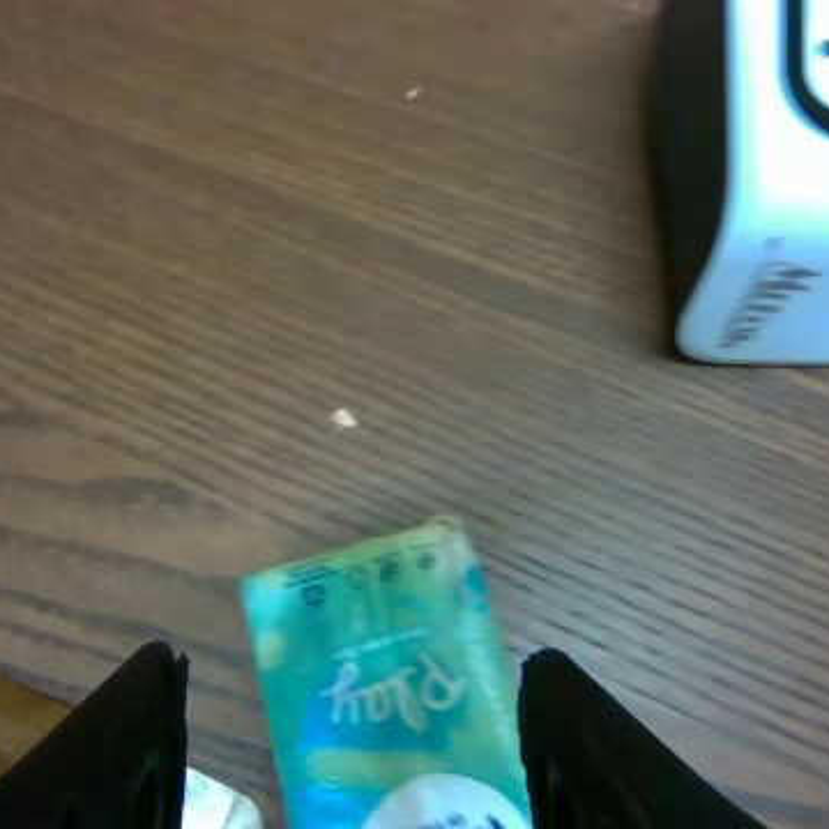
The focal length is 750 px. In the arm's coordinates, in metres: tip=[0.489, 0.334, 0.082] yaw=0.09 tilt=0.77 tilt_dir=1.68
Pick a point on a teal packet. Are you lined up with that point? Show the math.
Teal packet: at (383, 668)
Going straight down, the gripper lands at: (378, 683)
Error right in the picture: about 0.001 m
Error up in the picture: about 0.003 m
Picture right, in the arm's axes = (cos(yaw), sin(yaw)) = (cos(0.09), sin(0.09)) = (0.996, 0.090)
Picture up, in the arm's axes = (-sin(yaw), cos(yaw)) = (-0.090, 0.996)
Move = error right * picture right + error up * picture up = 0.001 * (0.996, 0.090) + 0.003 * (-0.090, 0.996) = (0.001, 0.003) m
Target = tip + move = (0.489, 0.334) + (0.001, 0.003) = (0.490, 0.337) m
Length of the move = sqrt(0.001^2 + 0.003^2) = 0.003 m
Lined up (within 0.02 m)? 0.003 < 0.02, so yes
